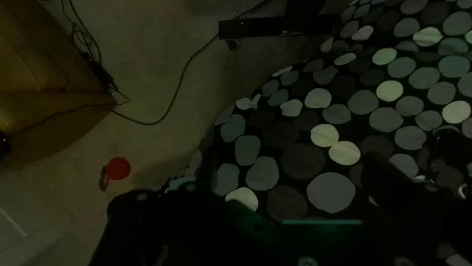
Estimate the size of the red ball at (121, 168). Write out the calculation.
Actual size ≈ 13.5 cm
Edges: (106, 168), (130, 168)
Apparent size = 130 − 106 = 24 px
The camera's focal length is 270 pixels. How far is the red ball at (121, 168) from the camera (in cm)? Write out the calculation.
Depth = focal length × actual size / apparent size = 270 × 13.5 / 24 = 151.9 cm
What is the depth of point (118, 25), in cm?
132.7
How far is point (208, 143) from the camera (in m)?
0.753
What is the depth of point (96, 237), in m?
1.555
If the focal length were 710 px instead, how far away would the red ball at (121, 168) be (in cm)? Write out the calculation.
Depth = focal length × actual size / apparent size = 710 × 13.5 / 24 = 399.4 cm
